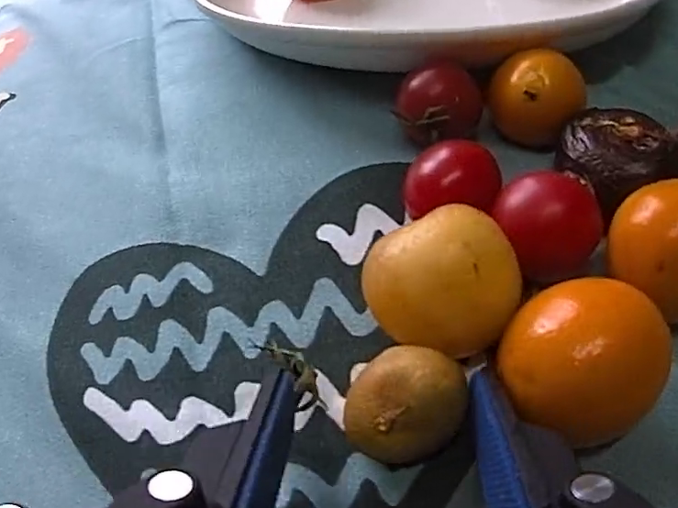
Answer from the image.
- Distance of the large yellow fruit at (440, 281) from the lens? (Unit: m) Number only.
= 0.121
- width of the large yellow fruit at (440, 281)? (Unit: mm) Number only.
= 35
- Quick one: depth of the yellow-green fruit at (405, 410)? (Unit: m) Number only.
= 0.112
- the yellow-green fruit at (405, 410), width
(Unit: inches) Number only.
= 1.0
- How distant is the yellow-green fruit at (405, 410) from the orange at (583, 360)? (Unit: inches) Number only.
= 1.5
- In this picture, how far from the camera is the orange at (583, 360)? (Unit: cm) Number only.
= 10.6
